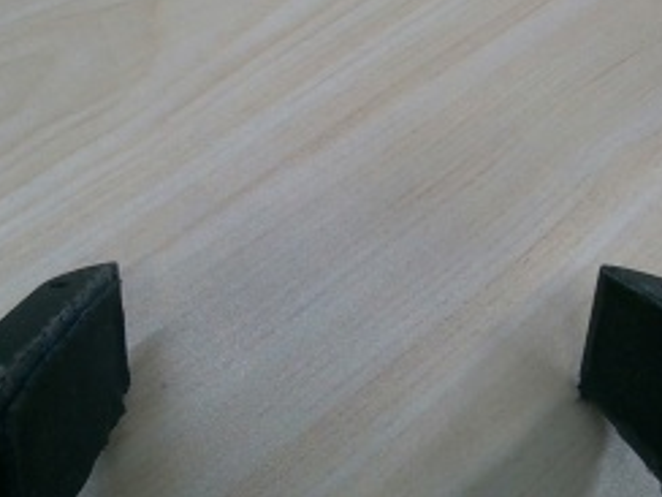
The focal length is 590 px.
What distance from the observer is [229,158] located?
0.14m

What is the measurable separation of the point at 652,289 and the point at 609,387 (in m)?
0.01

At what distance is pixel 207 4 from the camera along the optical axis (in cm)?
16.0

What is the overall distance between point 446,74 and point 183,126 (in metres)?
0.07

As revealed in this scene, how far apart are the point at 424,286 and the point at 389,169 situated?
3.0 centimetres

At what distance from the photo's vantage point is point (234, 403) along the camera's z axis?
0.11 meters

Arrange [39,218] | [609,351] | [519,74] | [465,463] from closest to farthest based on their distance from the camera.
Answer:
[609,351] < [465,463] < [39,218] < [519,74]

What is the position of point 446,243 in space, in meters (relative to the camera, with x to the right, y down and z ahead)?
(0.024, -0.001, 0.125)

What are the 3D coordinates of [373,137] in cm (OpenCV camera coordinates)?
(1.0, -2.6, 13.9)

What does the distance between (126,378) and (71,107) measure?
0.258 feet

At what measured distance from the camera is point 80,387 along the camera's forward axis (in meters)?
0.08

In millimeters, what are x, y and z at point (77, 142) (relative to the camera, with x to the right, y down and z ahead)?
(-60, -25, 136)

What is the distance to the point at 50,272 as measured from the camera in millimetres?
120

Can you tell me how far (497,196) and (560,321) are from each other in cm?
3.0

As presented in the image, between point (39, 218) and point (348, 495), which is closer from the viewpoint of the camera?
point (348, 495)

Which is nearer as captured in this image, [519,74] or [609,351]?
[609,351]

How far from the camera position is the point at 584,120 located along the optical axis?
0.14m

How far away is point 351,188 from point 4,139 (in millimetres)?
83

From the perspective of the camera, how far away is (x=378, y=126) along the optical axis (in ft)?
0.46

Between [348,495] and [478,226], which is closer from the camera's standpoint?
[348,495]

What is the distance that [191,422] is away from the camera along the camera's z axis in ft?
0.35

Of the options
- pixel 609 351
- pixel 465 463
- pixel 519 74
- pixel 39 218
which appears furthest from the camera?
pixel 519 74

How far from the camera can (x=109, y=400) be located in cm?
8.7
